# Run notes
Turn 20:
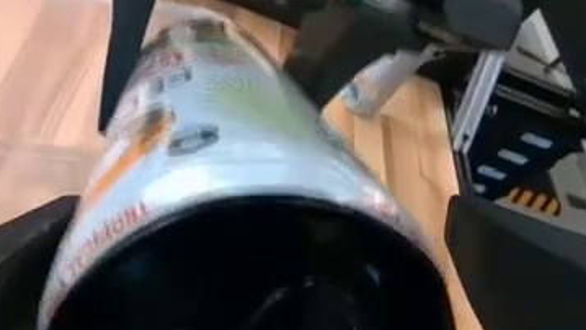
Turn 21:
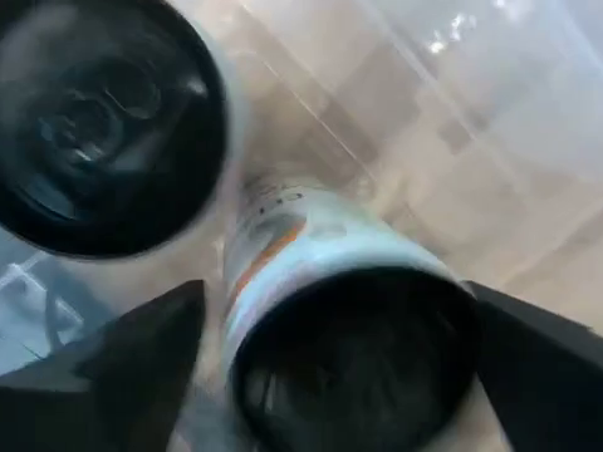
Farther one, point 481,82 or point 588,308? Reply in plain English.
I'd go with point 588,308.
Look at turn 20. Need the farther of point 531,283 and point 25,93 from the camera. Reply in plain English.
It would be point 25,93.
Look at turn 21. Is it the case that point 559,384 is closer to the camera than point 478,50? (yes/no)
Yes.
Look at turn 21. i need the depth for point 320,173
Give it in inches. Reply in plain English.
Approximately 9.4 in.
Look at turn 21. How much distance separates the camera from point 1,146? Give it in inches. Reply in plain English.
I'd say 3.0 in.
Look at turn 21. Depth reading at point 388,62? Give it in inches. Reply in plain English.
Approximately 8.8 in.
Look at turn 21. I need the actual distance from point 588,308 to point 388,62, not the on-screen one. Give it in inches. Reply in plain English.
8.1 in or so.
